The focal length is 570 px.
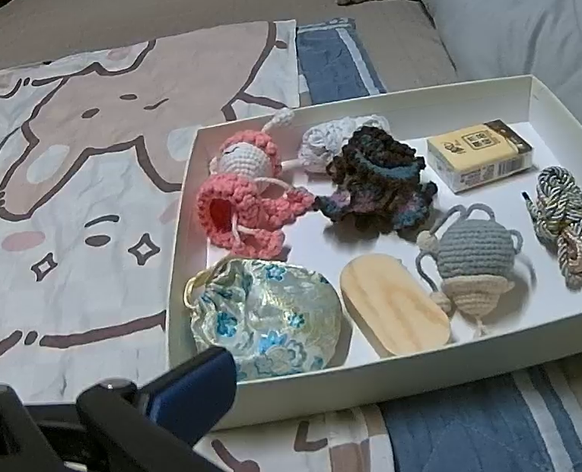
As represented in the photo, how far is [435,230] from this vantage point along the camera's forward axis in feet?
1.295

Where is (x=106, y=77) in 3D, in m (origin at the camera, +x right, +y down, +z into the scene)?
(-0.254, -0.203, 0.711)

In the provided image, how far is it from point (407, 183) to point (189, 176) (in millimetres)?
175

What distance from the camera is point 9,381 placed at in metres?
0.380

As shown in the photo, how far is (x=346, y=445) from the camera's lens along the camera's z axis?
11.84 inches

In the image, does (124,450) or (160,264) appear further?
(160,264)

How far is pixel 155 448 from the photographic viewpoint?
7.3 centimetres

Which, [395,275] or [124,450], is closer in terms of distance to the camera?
[124,450]

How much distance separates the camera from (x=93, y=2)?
0.991 meters

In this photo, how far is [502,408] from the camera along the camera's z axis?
0.991 feet

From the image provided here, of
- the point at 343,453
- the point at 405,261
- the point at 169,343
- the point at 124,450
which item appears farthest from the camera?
the point at 405,261

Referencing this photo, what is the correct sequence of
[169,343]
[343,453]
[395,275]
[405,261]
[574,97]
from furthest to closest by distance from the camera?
[574,97]
[405,261]
[395,275]
[169,343]
[343,453]

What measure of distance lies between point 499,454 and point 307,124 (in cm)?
31.6

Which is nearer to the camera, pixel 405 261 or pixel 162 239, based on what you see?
pixel 405 261

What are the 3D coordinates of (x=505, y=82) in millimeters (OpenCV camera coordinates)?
(193, -142, 478)

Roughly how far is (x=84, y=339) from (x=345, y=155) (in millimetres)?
240

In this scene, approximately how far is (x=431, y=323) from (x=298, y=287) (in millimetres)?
85

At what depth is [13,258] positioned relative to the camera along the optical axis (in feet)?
1.586

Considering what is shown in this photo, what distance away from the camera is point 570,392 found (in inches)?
12.21

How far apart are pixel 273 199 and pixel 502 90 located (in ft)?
0.760

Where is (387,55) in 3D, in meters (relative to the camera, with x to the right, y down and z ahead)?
(0.118, -0.231, 0.690)

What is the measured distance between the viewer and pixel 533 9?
510 mm

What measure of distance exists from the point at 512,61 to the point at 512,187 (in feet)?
0.516
